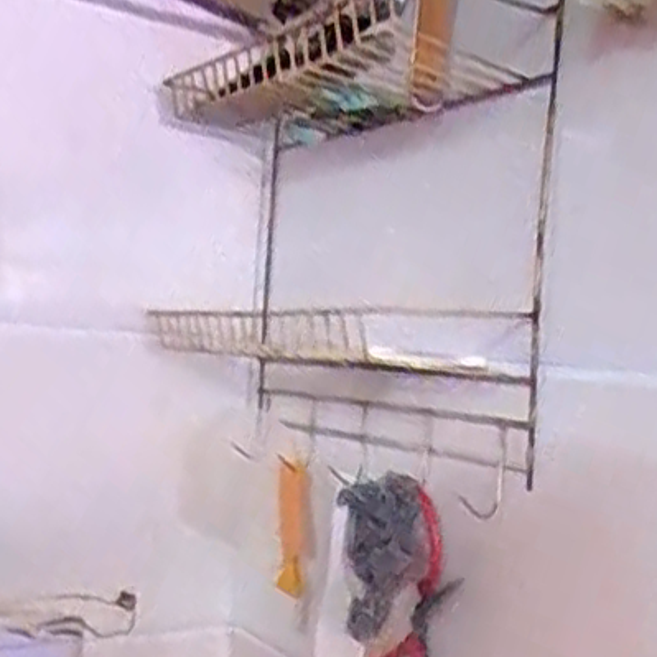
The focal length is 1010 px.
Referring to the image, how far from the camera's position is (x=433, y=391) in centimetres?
78.8

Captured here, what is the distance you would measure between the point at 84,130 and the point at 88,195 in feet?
0.206

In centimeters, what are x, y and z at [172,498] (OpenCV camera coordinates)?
(-16.5, 17.9, 106.3)

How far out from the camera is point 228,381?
100.0 centimetres

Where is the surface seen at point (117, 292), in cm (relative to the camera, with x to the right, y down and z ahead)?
(-20.3, -3.4, 98.3)

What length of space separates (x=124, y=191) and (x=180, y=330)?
14.7 centimetres

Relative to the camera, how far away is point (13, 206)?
0.949 metres

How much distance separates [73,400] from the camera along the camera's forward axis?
1.089 meters

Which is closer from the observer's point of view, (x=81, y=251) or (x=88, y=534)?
(x=81, y=251)

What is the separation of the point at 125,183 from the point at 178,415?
0.780 ft

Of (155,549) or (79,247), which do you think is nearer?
(79,247)

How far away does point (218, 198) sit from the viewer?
1025 millimetres

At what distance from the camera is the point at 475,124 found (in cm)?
82.5

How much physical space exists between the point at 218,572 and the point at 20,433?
0.269 m

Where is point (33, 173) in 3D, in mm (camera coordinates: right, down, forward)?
(-277, -145, 967)

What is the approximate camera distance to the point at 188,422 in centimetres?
103.4

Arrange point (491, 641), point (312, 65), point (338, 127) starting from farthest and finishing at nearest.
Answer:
1. point (338, 127)
2. point (312, 65)
3. point (491, 641)

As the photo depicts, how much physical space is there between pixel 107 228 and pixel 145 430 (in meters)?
0.218

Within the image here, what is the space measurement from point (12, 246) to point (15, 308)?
58 millimetres

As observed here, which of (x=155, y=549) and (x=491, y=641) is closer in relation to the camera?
(x=491, y=641)

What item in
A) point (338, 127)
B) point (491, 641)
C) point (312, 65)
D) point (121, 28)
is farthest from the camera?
point (121, 28)

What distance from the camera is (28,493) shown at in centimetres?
112.1

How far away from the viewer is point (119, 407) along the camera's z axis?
1.069 m
